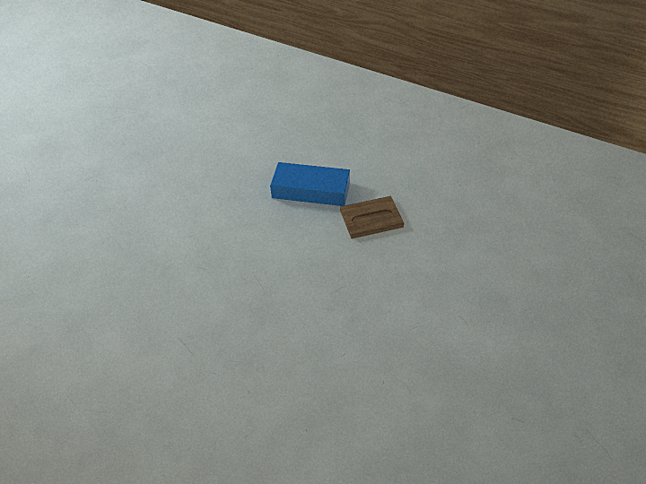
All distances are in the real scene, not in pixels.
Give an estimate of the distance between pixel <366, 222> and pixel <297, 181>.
0.104 m
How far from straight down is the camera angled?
41 degrees
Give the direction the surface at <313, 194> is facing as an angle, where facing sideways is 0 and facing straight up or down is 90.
1 degree
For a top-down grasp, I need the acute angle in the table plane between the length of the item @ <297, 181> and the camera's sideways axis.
10 degrees
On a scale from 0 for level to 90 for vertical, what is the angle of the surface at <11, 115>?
0 degrees
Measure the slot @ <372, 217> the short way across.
0.017 m
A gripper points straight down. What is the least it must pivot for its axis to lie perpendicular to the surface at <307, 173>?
0 degrees
